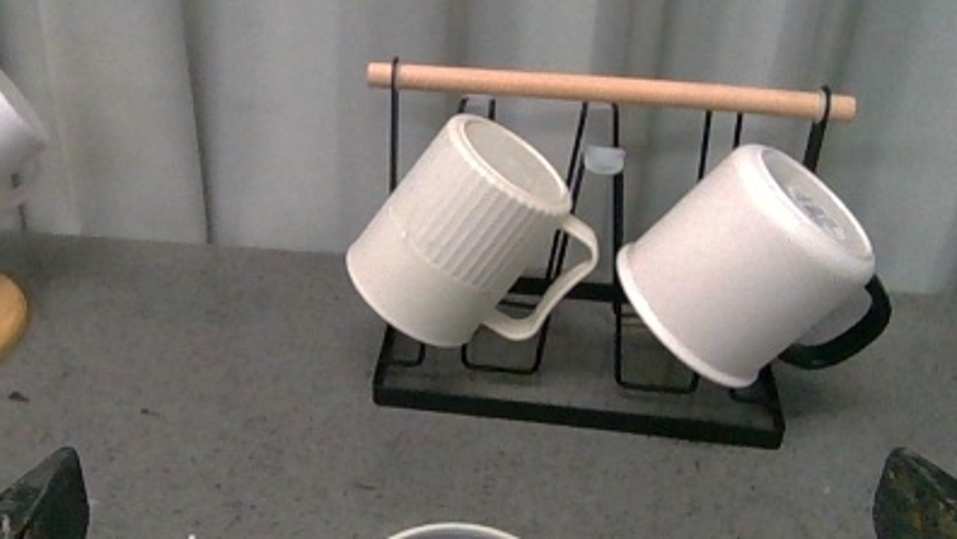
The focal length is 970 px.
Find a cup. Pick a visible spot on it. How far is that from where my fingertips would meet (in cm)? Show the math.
Where the fingertips would meet: pixel (459, 474), depth ≈ 10.0 cm
Cup: pixel (482, 204), depth ≈ 45.7 cm
Ahead = object depth − fingertip depth = 45.7 − 10.0 = 35.7 cm
Right of the fingertips ≈ 3.9 cm
Down from the fingertips ≈ -4.8 cm
Distance = √(ahead² + right² + down²) = √(35.7² + 3.9² + (-4.8)²) = 36.2 cm
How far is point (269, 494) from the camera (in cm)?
48.8
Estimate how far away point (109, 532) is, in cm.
46.6
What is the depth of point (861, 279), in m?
0.437
